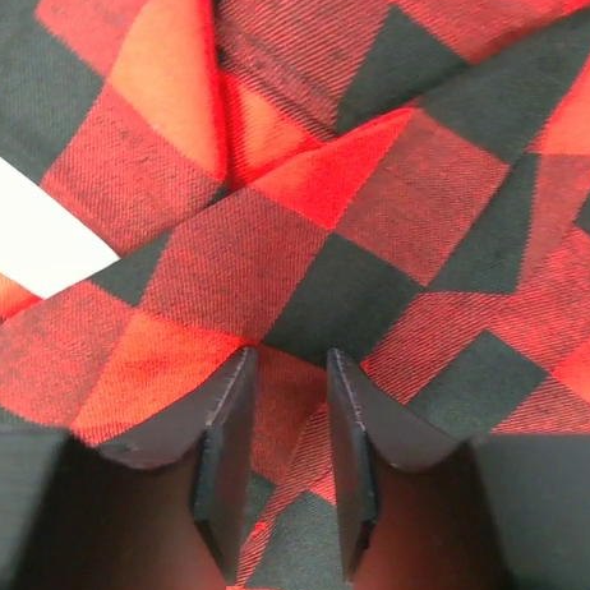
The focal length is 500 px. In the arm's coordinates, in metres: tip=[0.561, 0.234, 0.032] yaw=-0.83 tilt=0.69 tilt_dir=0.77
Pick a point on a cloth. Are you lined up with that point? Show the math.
Cloth: pixel (439, 185)
Going straight down, the gripper lands at: (288, 359)
Error right in the image ≈ 0.040 m
Error up in the image ≈ 0.051 m
Image right, in the arm's axes = (cos(yaw), sin(yaw)) = (cos(-0.83), sin(-0.83)) = (0.675, -0.738)
Image up, in the arm's axes = (-sin(yaw), cos(yaw)) = (0.738, 0.675)
Move = error right * image right + error up * image up = 0.040 * (0.675, -0.738) + 0.051 * (0.738, 0.675) = (0.065, 0.005) m
Target = tip + move = (0.561, 0.234) + (0.065, 0.005) = (0.626, 0.239) m
Length of the move = sqrt(0.065^2 + 0.005^2) = 0.065 m
Lined up (within 0.02 m)? 0.065 >= 0.02, so no
